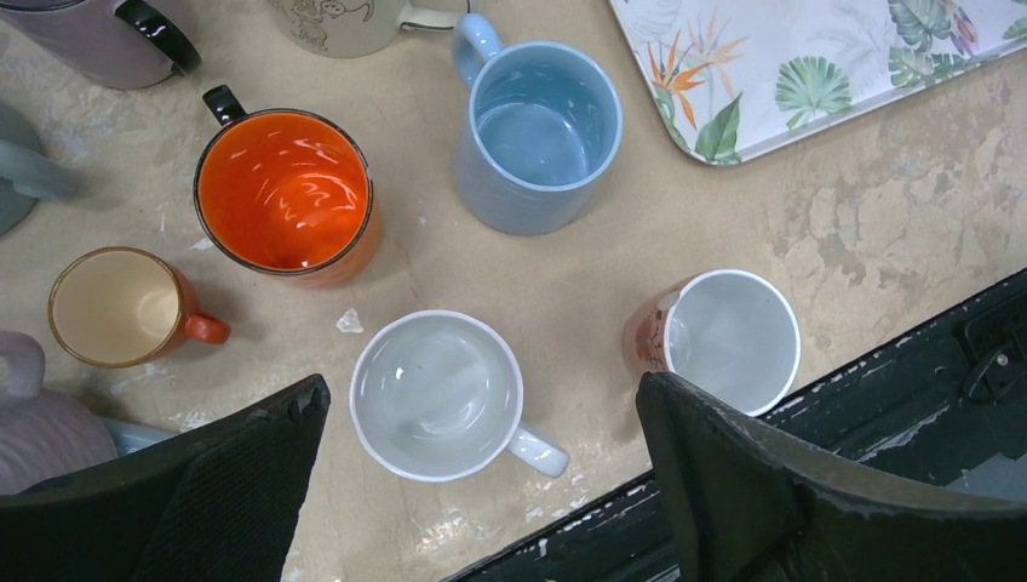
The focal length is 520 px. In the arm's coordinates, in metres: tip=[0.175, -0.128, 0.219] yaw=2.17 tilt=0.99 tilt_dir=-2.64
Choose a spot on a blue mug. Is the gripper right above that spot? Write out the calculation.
Blue mug: pixel (544, 118)
Where the gripper would land: (460, 377)
Error right in the picture ≈ 0.056 m
Error up in the picture ≈ 0.185 m
Picture right, in the arm's axes = (cos(yaw), sin(yaw)) = (cos(2.17), sin(2.17)) = (-0.564, 0.826)
Picture up, in the arm's axes = (-sin(yaw), cos(yaw)) = (-0.826, -0.564)
Move = error right * picture right + error up * picture up = 0.056 * (-0.564, 0.826) + 0.185 * (-0.826, -0.564) = (-0.184, -0.058) m
Goal = tip + move = (0.175, -0.128) + (-0.184, -0.058) = (-0.009, -0.186) m
Distance to move = sqrt((-0.184)^2 + (-0.058)^2) = 0.193 m
Lined up (within 0.02 m)? 0.193 >= 0.02, so no
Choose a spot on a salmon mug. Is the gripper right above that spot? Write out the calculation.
Salmon mug: pixel (126, 314)
Where the gripper would land: (460, 377)
Error right in the picture ≈ -0.181 m
Error up in the picture ≈ 0.033 m
Picture right, in the arm's axes = (cos(yaw), sin(yaw)) = (cos(2.17), sin(2.17)) = (-0.564, 0.826)
Picture up, in the arm's axes = (-sin(yaw), cos(yaw)) = (-0.826, -0.564)
Move = error right * picture right + error up * picture up = -0.181 * (-0.564, 0.826) + 0.033 * (-0.826, -0.564) = (0.075, -0.168) m
Goal = tip + move = (0.175, -0.128) + (0.075, -0.168) = (0.250, -0.296) m
Distance to move = sqrt(0.075^2 + (-0.168)^2) = 0.184 m
Lined up (within 0.02 m)? 0.184 >= 0.02, so no
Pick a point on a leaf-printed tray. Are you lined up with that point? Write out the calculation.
Leaf-printed tray: pixel (764, 69)
Where the gripper would land: (460, 377)
Error right in the picture ≈ 0.238 m
Error up in the picture ≈ 0.243 m
Picture right, in the arm's axes = (cos(yaw), sin(yaw)) = (cos(2.17), sin(2.17)) = (-0.564, 0.826)
Picture up, in the arm's axes = (-sin(yaw), cos(yaw)) = (-0.826, -0.564)
Move = error right * picture right + error up * picture up = 0.238 * (-0.564, 0.826) + 0.243 * (-0.826, -0.564) = (-0.335, 0.060) m
Goal = tip + move = (0.175, -0.128) + (-0.335, 0.060) = (-0.160, -0.068) m
Distance to move = sqrt((-0.335)^2 + 0.060^2) = 0.340 m
Lined up (within 0.02 m)? 0.340 >= 0.02, so no
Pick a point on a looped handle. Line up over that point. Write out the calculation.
Looped handle: pixel (23, 354)
Where the gripper would land: (460, 377)
Error right in the picture ≈ -0.228 m
Error up in the picture ≈ 0.010 m
Picture right, in the arm's axes = (cos(yaw), sin(yaw)) = (cos(2.17), sin(2.17)) = (-0.564, 0.826)
Picture up, in the arm's axes = (-sin(yaw), cos(yaw)) = (-0.826, -0.564)
Move = error right * picture right + error up * picture up = -0.228 * (-0.564, 0.826) + 0.010 * (-0.826, -0.564) = (0.120, -0.194) m
Goal = tip + move = (0.175, -0.128) + (0.120, -0.194) = (0.295, -0.322) m
Distance to move = sqrt(0.120^2 + (-0.194)^2) = 0.228 m
Already lined up (within 0.02 m)? 0.228 >= 0.02, so no
